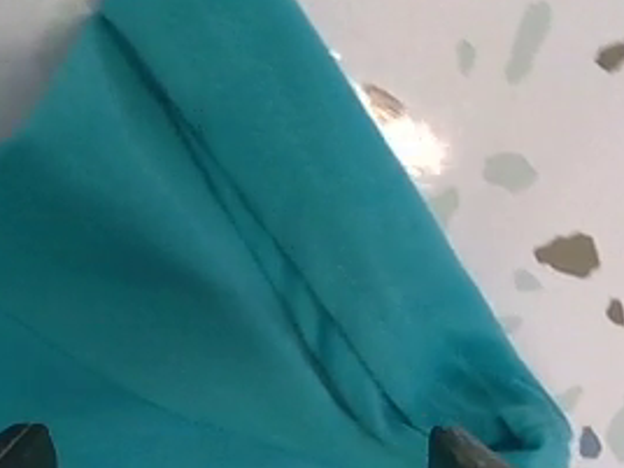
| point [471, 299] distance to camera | 0.207m |
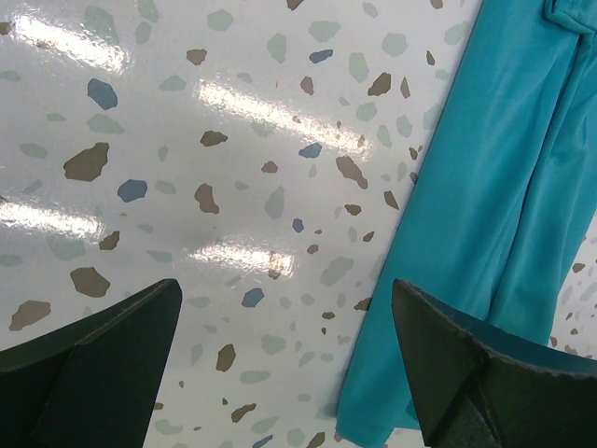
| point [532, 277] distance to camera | 0.325m |
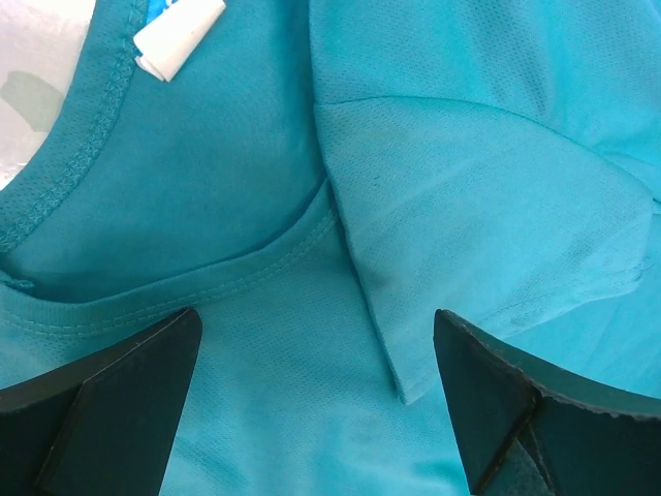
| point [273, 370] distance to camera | 0.160m |
